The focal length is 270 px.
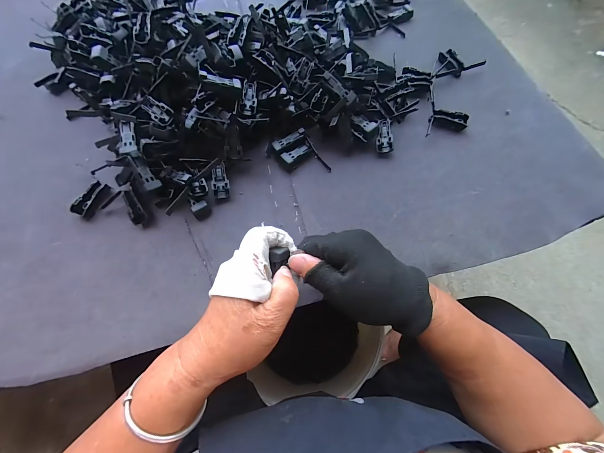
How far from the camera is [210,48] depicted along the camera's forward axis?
325 millimetres

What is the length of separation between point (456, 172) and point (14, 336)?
0.528m

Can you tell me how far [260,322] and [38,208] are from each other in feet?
1.106

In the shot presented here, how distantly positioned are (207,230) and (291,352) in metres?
0.396

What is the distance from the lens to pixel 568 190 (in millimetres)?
324

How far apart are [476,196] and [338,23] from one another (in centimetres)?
35.3

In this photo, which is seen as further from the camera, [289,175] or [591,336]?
[591,336]

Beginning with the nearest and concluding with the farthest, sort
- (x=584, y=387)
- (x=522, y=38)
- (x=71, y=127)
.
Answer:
(x=584, y=387)
(x=71, y=127)
(x=522, y=38)

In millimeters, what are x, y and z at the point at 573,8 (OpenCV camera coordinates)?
(1221, -977, 1202)

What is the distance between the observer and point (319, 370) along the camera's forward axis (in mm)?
591

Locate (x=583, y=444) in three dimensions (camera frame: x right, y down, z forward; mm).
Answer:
(223, 173, 212)

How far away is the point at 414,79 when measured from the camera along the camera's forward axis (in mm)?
383

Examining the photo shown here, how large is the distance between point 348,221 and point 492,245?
16.6 centimetres

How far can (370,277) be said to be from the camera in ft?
0.680

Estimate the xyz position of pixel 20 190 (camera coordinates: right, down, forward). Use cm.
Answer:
(-35.5, -4.5, 33.7)

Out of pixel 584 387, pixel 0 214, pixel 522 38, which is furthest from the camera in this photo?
pixel 522 38

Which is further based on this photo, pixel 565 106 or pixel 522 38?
pixel 522 38

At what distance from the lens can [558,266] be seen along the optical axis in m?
0.833

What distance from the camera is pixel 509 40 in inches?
47.37

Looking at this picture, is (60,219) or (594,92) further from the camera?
(594,92)

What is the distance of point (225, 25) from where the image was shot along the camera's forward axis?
344 mm

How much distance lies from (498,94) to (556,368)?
14.33 inches

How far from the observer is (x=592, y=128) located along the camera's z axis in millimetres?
1040
